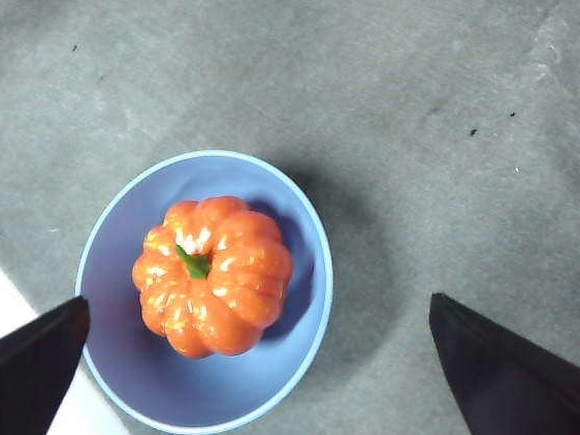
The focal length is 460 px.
What is the depth value of the pumpkin located at (214, 275)? In cm, please. Use a full sentence.
The estimated depth of the pumpkin located at (214, 275) from the camera is 21.9cm.
My fingers vs the pumpkin located at (214, 275): how far apart, left to right? In cm, please. Use a full sentence.
The lateral offset of the pumpkin located at (214, 275) from the gripper fingertips is 2.1cm to the left.
